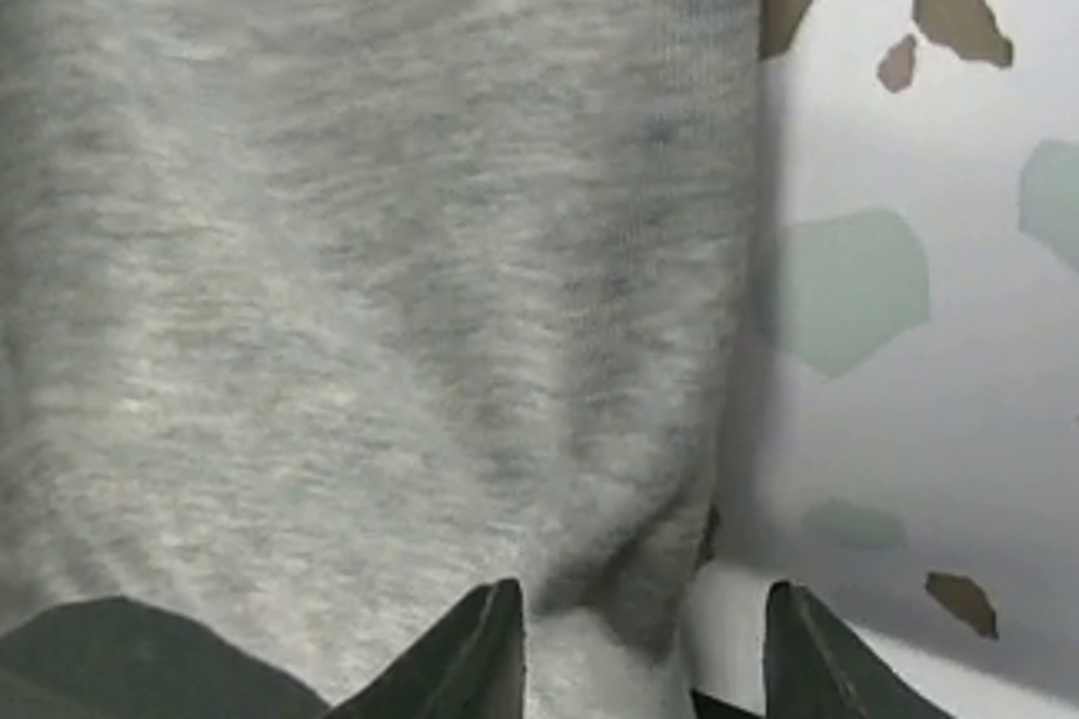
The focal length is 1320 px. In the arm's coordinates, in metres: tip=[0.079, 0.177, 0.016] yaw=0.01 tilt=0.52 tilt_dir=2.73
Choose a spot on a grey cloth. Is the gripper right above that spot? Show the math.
Grey cloth: at (238, 247)
Where the gripper would land: (653, 593)
Gap right in the picture ≈ -0.051 m
Gap up in the picture ≈ 0.034 m
Picture right, in the arm's axes = (cos(yaw), sin(yaw)) = (cos(0.01), sin(0.01)) = (1.000, 0.010)
Picture up, in the arm's axes = (-sin(yaw), cos(yaw)) = (-0.010, 1.000)
Move = gap right * picture right + gap up * picture up = -0.051 * (1.000, 0.010) + 0.034 * (-0.010, 1.000) = (-0.051, 0.033) m
Goal = tip + move = (0.079, 0.177) + (-0.051, 0.033) = (0.028, 0.210) m
Distance to move = sqrt((-0.051)^2 + 0.033^2) = 0.061 m
Lined up (within 0.02 m)? 0.061 >= 0.02, so no
